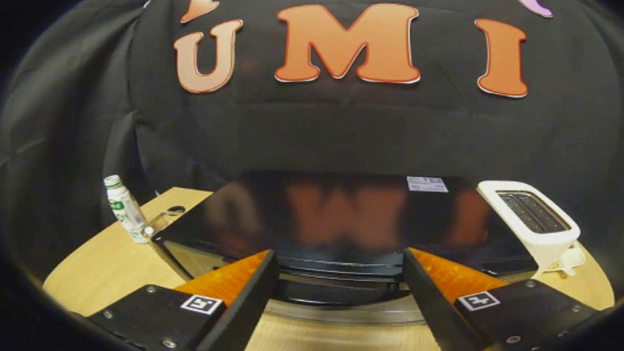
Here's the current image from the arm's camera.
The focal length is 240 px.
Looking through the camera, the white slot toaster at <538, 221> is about 23 centimeters away.
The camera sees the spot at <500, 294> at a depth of 7 centimeters.
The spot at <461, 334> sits 6 centimeters from the camera.
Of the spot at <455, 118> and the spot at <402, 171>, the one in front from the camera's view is the spot at <455, 118>.
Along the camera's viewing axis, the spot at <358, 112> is 58 centimeters out.
